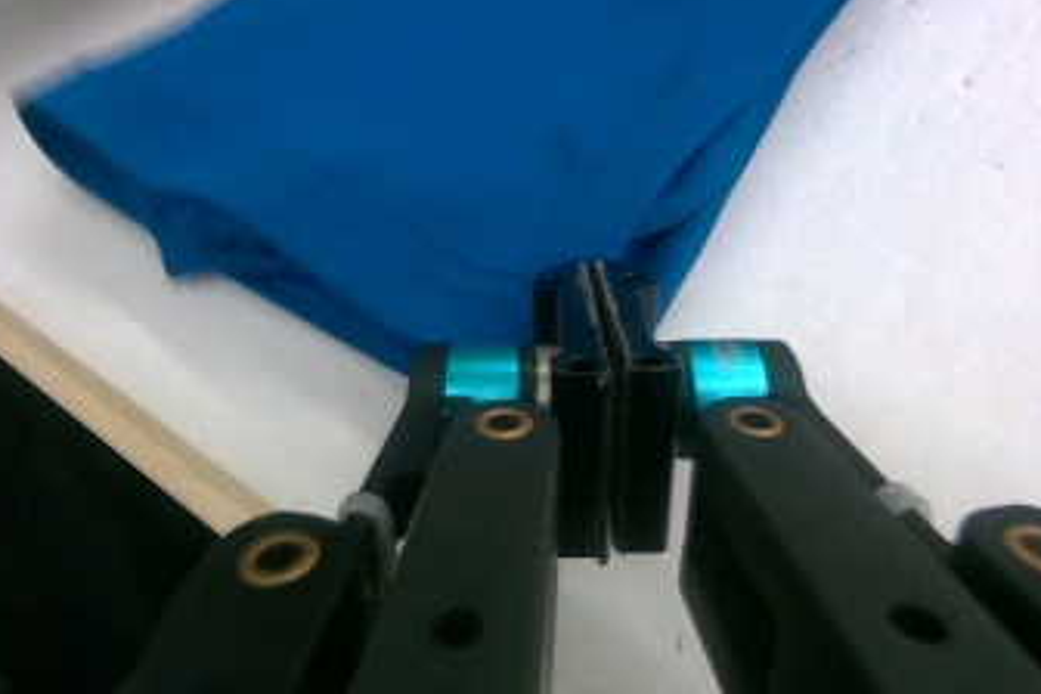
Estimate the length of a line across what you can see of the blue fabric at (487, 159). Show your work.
True size: about 18.0 cm
Edges: (54, 159), (745, 159)
Size in pixels = 745 - 54 = 691 px
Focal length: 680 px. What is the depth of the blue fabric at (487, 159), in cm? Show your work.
Distance from the camera = focal length * true size / size in pixels = 680 * 18.0 / 691 = 17.7 cm
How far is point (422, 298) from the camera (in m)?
0.144
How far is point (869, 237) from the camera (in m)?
0.147
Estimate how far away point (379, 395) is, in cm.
14.1
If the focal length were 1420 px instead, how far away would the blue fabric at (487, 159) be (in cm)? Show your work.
Distance from the camera = focal length * true size / size in pixels = 1420 * 18.0 / 691 = 37.0 cm
